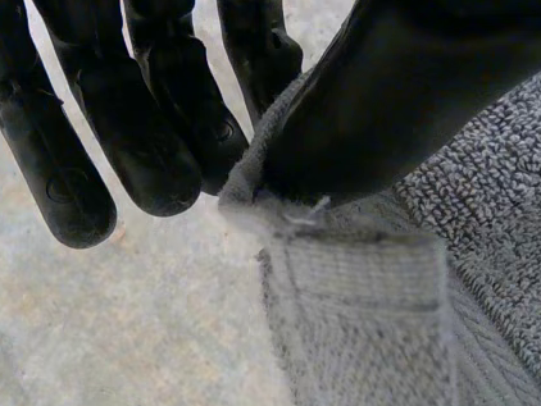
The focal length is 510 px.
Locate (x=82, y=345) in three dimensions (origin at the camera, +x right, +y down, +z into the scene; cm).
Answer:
(-23.7, 17.9, 60.6)

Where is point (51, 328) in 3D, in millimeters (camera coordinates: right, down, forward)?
(-274, 157, 601)

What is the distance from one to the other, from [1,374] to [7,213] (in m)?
0.20

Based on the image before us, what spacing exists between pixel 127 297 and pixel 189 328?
9.0 cm

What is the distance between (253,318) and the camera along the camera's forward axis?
0.67m

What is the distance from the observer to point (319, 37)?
2.641 feet

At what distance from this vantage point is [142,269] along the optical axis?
648mm

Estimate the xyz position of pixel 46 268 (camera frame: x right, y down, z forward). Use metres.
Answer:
(-0.286, 0.083, 0.617)

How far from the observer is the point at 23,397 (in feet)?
1.88

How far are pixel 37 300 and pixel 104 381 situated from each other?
13.2cm

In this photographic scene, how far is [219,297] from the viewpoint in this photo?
2.186 ft

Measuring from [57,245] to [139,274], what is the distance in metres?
0.11

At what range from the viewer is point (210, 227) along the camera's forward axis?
686mm

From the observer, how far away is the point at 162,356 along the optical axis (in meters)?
0.63

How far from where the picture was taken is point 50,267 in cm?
61.8

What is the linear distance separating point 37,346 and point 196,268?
8.78 inches

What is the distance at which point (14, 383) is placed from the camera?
575mm

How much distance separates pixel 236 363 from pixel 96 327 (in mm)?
187
